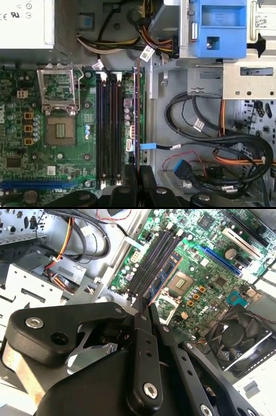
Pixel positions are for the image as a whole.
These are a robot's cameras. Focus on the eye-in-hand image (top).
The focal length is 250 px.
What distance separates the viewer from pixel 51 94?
0.340 meters

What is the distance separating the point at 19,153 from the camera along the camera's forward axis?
0.336 m

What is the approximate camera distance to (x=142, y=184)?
0.140 metres

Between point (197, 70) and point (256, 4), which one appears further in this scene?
point (197, 70)

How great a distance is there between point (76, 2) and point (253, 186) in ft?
1.096

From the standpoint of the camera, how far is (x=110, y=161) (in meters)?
0.352

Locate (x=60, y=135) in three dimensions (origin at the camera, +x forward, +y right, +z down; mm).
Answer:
(346, -110, 45)

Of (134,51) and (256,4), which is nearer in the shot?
(256,4)

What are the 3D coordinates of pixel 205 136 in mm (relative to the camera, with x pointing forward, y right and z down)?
(371, 98, 47)

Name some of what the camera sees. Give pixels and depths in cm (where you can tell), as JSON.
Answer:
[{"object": "narrow strip", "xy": [137, 113]}, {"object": "blue drive bracket", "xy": [220, 5], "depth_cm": 20.1}]

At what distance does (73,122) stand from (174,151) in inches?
6.10

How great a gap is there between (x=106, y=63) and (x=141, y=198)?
250mm

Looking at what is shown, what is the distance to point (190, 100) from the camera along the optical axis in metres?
0.368

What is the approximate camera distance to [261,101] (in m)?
0.337

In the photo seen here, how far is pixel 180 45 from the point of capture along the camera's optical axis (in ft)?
0.672

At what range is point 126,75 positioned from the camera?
0.347 meters

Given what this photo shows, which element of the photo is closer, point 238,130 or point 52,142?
point 52,142

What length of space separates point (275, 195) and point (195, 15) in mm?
233
